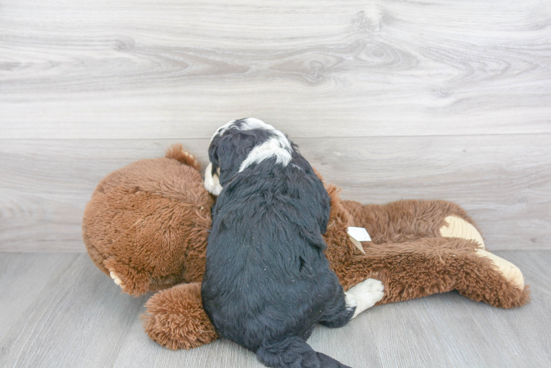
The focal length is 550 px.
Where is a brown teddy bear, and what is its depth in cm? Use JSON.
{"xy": [177, 226], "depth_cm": 88.2}
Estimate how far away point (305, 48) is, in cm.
95.8
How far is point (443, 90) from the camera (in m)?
0.981
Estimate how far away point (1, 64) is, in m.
0.972
